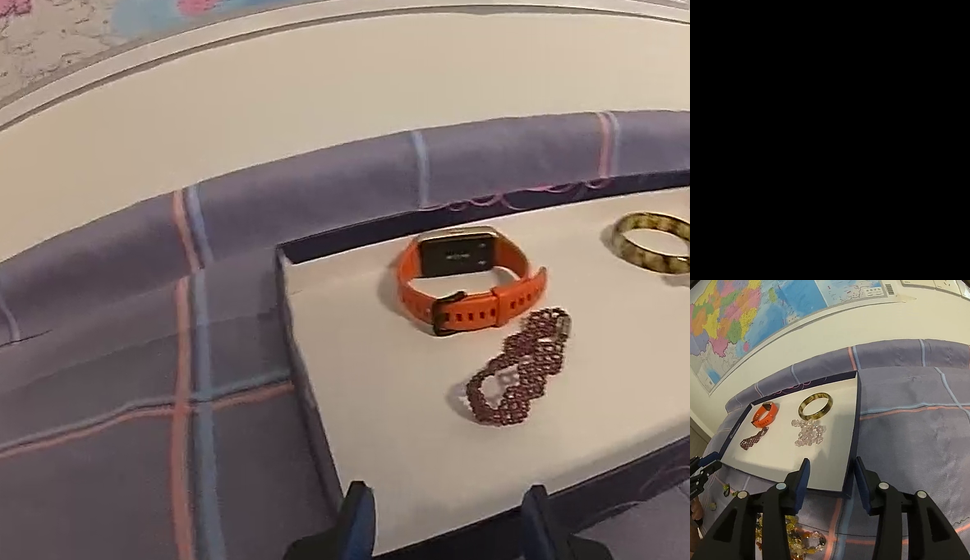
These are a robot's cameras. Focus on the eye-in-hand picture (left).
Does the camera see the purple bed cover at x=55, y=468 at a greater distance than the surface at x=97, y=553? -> yes
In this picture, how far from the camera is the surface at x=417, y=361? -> Roughly 8.3 inches from the viewpoint.
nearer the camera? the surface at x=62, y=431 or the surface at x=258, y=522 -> The nearer one is the surface at x=258, y=522.
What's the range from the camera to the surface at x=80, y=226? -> It's about 13.3 inches away.
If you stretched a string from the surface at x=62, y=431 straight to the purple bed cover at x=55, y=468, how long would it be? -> ~0.9 inches
